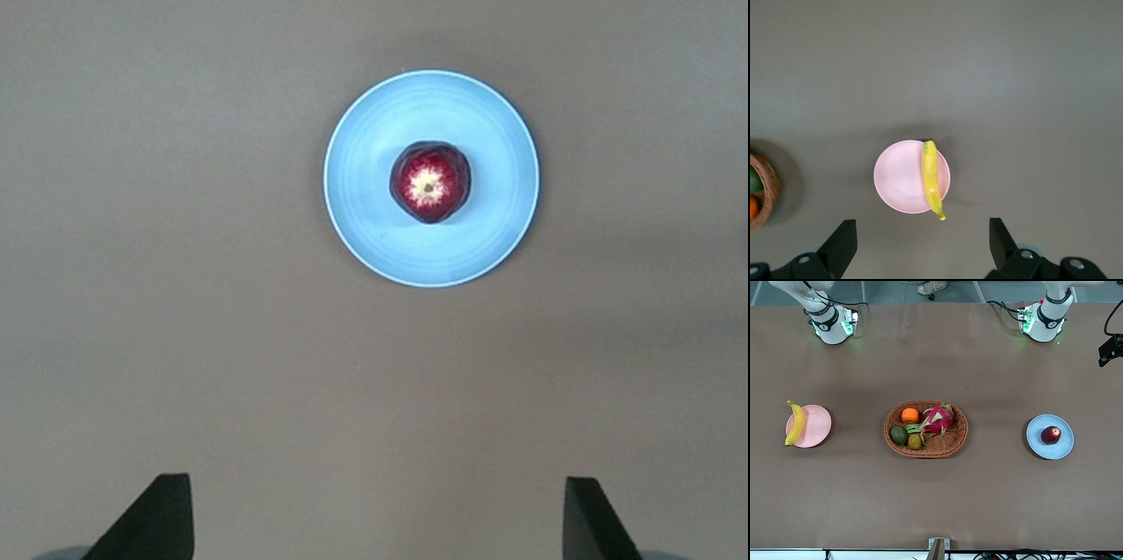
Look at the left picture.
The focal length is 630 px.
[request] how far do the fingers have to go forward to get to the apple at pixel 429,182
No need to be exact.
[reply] 0.37 metres
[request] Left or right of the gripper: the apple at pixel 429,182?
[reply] right
